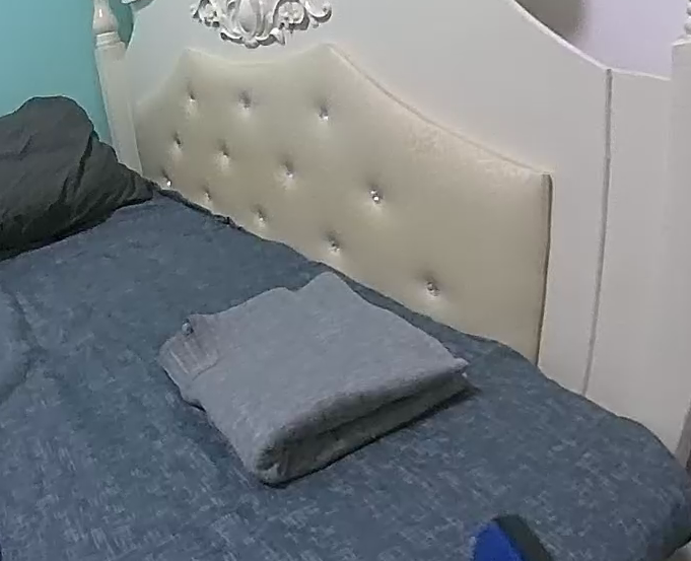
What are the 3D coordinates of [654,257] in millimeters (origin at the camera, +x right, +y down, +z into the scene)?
(282, -28, 522)

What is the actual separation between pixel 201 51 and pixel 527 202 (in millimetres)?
676

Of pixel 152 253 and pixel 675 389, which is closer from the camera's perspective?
pixel 675 389

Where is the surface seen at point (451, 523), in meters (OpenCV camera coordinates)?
(0.088, 0.188, 0.465)

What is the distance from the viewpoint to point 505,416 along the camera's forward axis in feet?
1.870

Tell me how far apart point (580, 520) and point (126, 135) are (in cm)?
132.8

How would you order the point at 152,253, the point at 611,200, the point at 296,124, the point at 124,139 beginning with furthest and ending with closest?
the point at 124,139 > the point at 152,253 > the point at 296,124 > the point at 611,200

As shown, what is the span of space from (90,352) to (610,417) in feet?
2.125

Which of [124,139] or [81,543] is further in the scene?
[124,139]

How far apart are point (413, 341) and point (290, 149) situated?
0.404 meters

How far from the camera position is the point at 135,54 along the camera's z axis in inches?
50.11

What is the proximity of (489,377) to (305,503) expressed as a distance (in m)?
0.233

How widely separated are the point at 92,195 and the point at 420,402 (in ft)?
2.905

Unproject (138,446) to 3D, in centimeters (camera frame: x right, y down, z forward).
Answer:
(-21.0, 16.9, 60.0)

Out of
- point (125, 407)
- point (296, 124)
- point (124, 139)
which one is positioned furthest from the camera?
point (124, 139)

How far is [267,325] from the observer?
28.05 inches

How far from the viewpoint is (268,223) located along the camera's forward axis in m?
1.023

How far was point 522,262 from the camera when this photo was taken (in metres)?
0.644

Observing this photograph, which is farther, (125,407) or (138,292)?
(138,292)

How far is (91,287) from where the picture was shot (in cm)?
98.5

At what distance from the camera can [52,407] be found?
0.684m

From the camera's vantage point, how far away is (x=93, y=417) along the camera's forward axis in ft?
2.160

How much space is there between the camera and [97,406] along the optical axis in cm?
68.2
